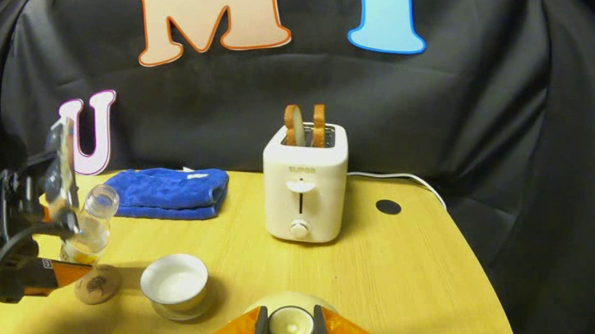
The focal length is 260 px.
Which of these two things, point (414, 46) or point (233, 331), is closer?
point (233, 331)

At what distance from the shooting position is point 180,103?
1.948 feet

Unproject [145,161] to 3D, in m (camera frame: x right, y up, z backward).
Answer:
(-0.450, 0.034, -0.675)

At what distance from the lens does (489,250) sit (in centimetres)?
55.3

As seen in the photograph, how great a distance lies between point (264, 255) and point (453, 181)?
48.9 centimetres

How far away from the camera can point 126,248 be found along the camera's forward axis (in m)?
0.367

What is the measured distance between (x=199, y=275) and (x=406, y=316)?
0.879ft

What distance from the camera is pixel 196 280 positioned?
0.258m

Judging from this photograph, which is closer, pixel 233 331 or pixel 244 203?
pixel 233 331

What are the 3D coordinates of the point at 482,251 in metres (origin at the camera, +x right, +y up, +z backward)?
(0.539, -0.253, -0.566)

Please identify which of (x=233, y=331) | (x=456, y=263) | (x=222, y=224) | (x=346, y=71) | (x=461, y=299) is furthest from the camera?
(x=346, y=71)

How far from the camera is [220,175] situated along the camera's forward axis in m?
0.598

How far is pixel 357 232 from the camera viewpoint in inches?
16.81

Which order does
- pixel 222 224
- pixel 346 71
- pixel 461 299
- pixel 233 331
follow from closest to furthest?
pixel 233 331 < pixel 461 299 < pixel 222 224 < pixel 346 71

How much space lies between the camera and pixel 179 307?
0.233 meters

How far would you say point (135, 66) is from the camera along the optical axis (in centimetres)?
52.2

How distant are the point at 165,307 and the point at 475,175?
692 millimetres

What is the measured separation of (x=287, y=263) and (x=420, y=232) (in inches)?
9.82

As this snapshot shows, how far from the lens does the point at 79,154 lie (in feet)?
1.876

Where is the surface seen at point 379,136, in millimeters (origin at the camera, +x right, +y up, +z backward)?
(182, 81, -551)

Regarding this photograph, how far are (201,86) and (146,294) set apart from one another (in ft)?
1.713

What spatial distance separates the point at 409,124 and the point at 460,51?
9.43 inches

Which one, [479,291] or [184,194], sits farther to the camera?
[184,194]
